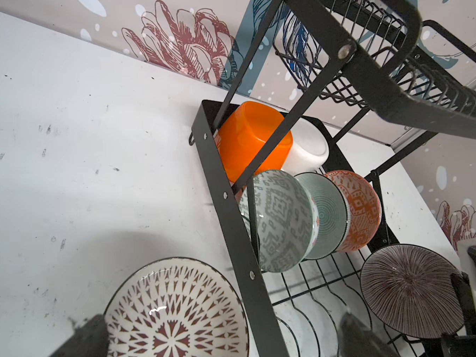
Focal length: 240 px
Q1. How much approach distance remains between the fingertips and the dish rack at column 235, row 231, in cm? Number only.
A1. 17.0

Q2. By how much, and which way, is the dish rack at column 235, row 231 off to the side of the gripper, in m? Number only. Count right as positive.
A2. +0.019

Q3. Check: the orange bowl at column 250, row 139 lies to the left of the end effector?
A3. no

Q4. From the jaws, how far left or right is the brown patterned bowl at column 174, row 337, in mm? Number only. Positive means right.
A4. -42

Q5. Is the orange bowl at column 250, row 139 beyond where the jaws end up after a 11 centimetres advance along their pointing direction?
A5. yes

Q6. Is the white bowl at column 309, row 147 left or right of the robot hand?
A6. right

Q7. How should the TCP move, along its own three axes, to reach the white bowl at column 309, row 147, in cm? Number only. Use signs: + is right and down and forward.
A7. [+15.6, +3.5, +33.1]

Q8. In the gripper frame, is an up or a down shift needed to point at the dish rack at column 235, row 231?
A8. down

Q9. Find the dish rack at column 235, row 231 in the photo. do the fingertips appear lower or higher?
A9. lower

